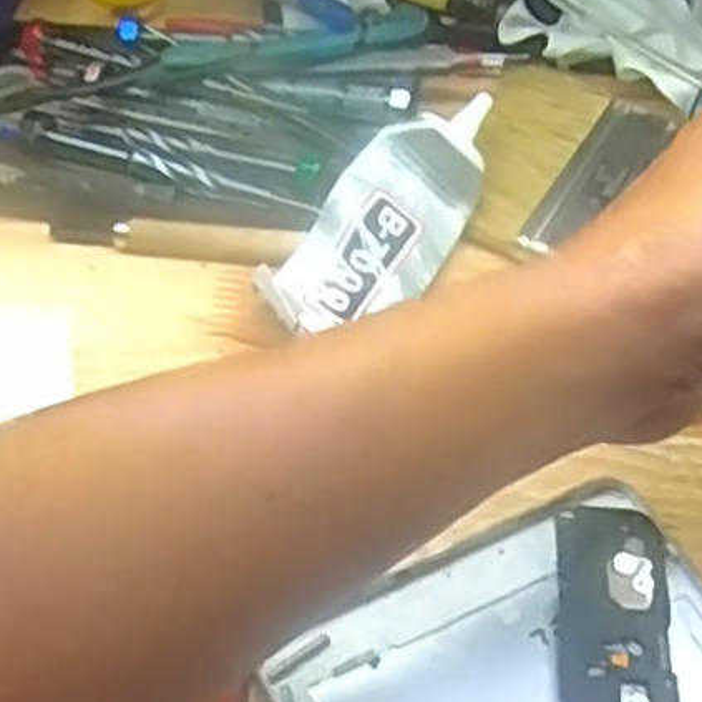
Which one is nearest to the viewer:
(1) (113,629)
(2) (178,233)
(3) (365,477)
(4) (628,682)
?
(1) (113,629)

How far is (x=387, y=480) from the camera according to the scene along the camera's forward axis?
0.22 metres

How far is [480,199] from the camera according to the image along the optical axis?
0.39 metres

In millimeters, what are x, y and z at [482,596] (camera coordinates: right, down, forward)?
(37, 69, 318)

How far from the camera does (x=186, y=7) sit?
0.49m

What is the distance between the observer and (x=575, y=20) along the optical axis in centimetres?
44.8

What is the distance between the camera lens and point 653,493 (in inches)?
13.40

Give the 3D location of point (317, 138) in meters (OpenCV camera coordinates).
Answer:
(-0.012, -0.078, 0.412)

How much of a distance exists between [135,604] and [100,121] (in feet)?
0.88

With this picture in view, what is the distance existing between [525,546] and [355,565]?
0.11 metres

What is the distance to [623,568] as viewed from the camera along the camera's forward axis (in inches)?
12.52

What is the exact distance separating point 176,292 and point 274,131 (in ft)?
0.24

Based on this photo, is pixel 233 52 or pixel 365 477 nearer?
pixel 365 477

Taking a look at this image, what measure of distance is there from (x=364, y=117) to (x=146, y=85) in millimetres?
81

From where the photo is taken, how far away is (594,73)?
0.44m

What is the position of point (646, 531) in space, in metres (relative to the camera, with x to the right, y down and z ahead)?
(0.084, 0.052, 0.325)

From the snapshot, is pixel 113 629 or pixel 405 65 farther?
pixel 405 65

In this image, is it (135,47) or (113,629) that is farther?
(135,47)

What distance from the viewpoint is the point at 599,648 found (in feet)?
1.01

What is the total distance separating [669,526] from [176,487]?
184mm

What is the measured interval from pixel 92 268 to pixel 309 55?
11.4cm

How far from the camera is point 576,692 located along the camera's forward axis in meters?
0.30

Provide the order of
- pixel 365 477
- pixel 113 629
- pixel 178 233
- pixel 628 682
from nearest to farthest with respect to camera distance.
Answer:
pixel 113 629 → pixel 365 477 → pixel 628 682 → pixel 178 233
